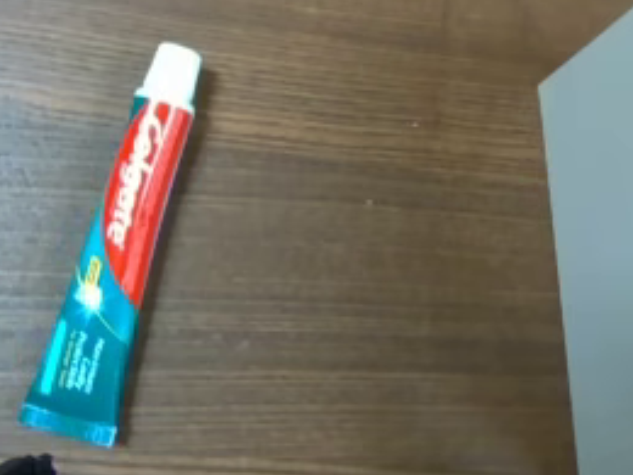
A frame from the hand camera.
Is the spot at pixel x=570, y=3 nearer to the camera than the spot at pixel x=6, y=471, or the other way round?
spot at pixel x=6, y=471

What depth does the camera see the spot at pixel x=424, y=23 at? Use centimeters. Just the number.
32.6

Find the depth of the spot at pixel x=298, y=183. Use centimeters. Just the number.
31.5

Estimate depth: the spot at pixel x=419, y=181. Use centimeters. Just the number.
31.9

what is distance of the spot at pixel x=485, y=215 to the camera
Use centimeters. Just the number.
31.9

